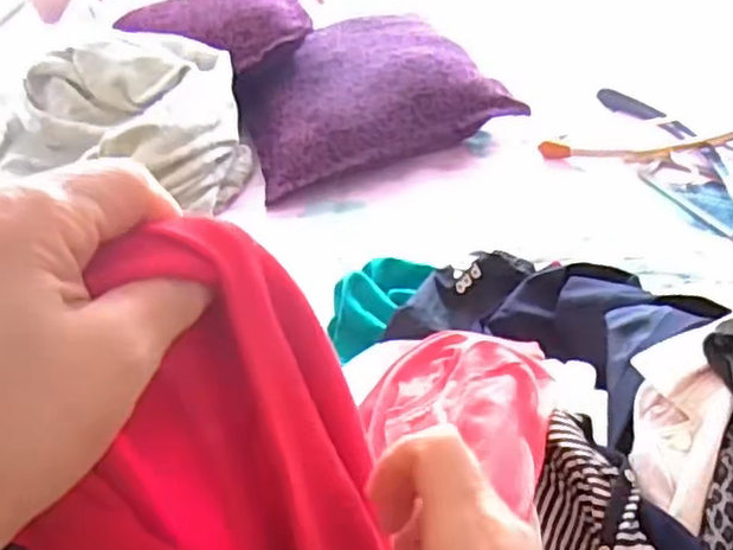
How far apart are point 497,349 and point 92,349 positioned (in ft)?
2.149

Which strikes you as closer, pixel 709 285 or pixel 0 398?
pixel 0 398

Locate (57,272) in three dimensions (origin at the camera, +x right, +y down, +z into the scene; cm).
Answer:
(-7.2, 0.0, 19.1)

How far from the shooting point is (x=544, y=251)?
110.9 cm

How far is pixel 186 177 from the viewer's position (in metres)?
1.194

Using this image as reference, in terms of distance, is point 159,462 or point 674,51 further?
point 674,51

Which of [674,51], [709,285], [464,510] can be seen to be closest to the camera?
[464,510]

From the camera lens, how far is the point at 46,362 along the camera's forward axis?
0.589 feet

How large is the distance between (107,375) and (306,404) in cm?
9.2

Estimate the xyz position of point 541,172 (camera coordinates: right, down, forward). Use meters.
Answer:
(0.275, -0.158, 1.232)

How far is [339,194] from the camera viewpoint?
1.287 m

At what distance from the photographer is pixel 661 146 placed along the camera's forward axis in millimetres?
1227

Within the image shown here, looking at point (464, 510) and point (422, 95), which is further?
point (422, 95)

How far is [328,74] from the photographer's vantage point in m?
1.401

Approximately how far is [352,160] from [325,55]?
272 mm

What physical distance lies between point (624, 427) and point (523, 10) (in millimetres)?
2161

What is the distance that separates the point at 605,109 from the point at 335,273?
1.814 ft

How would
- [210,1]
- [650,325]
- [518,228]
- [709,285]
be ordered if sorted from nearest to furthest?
[650,325]
[709,285]
[518,228]
[210,1]

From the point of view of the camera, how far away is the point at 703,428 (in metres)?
0.704

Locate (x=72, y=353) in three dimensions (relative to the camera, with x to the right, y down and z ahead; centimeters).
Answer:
(-6.6, 1.8, 18.4)

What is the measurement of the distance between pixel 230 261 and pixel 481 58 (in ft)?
8.669

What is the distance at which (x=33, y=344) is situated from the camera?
17.9 cm

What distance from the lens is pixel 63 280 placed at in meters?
0.194
